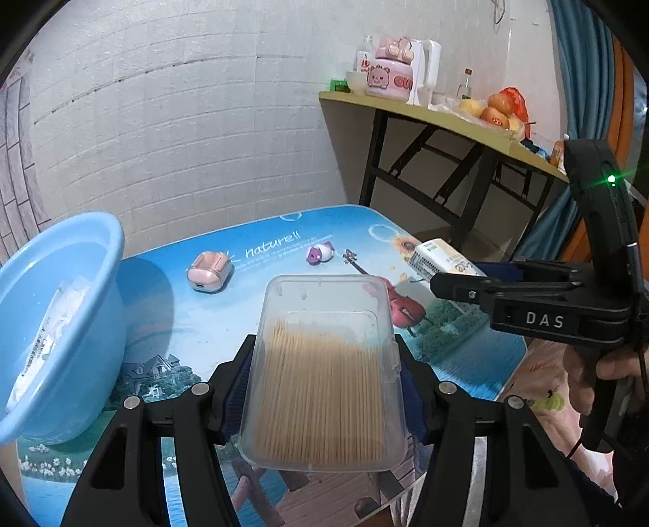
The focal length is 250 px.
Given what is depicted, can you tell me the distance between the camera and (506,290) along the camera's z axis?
0.368ft

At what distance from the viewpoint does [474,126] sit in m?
0.284

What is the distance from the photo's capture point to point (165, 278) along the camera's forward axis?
0.808 feet

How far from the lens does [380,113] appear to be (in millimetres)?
635

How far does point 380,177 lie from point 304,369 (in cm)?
73.8

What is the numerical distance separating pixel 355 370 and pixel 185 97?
713mm

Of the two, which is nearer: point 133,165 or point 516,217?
point 133,165

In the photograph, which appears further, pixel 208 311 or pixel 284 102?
pixel 284 102

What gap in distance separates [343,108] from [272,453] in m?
0.864

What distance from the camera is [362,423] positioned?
83mm

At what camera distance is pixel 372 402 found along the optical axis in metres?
0.089

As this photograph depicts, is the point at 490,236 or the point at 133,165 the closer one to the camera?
the point at 133,165

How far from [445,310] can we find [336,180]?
0.732 metres

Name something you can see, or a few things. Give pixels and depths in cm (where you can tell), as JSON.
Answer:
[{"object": "small purple-and-white toy", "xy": [320, 253], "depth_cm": 28.0}, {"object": "light blue basin", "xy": [61, 316]}, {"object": "pink case", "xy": [209, 271], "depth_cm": 22.5}]

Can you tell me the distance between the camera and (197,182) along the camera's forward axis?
0.626 meters

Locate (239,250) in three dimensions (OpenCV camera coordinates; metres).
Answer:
(-0.106, -0.031, 0.299)

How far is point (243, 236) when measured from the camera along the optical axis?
12.77 inches

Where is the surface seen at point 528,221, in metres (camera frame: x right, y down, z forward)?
(1.154, -0.303, 1.030)
